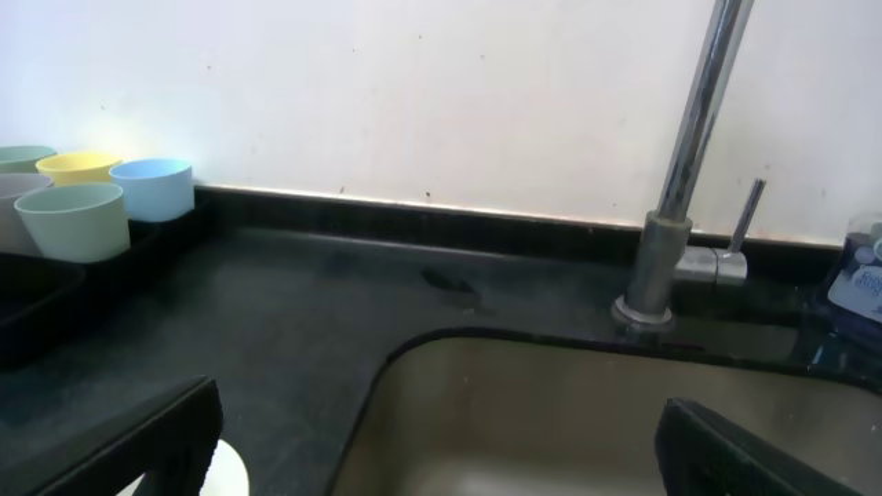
**Relative to the gripper, is the white cup at pixel (228,473) on the left? True or false?**
true

**Project the fingertip-to-white cup at pixel (228,473) vector onto the approach axis: how long is it? Round it. Spell it out.**
nine centimetres

**Teleop check: in the wrist view, should I jog up or down to line up with the white cup at pixel (228,473), and how far? Round it. Spell it out.**
down sixteen centimetres

